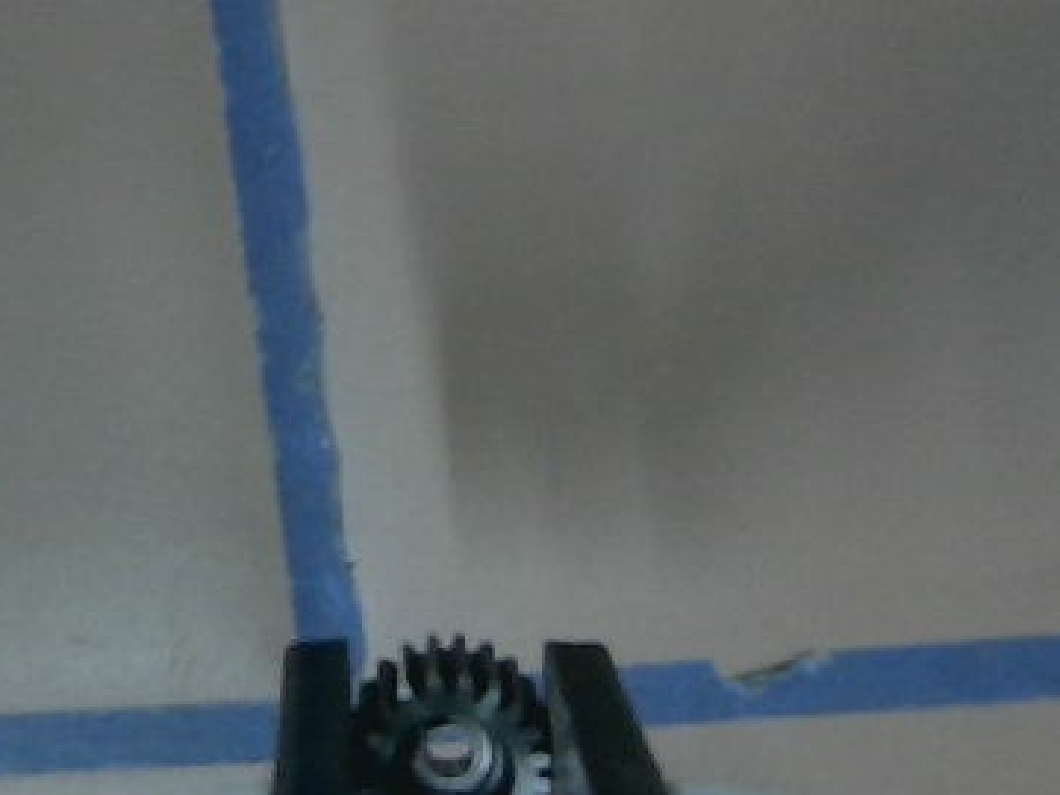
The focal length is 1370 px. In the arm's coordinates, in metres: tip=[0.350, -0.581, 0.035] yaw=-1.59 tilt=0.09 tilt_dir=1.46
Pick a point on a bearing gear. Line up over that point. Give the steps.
Bearing gear: at (451, 734)
Where the gripper would land: (446, 731)
Error right in the picture ≈ 0.000 m
Error up in the picture ≈ 0.002 m
Picture right, in the arm's axes = (cos(yaw), sin(yaw)) = (cos(-1.59), sin(-1.59)) = (-0.019, -1.000)
Picture up, in the arm's axes = (-sin(yaw), cos(yaw)) = (1.000, -0.019)
Move = error right × picture right + error up × picture up = 0.000 × (-0.019, -1.000) + 0.002 × (1.000, -0.019) = (0.002, 0.000) m
Target = tip + move = (0.350, -0.581) + (0.002, 0.000) = (0.352, -0.581) m
Distance to move = √(0.002² + 0.000²) = 0.002 m
Lined up already (within 0.02 m)? 0.002 < 0.02, so yes
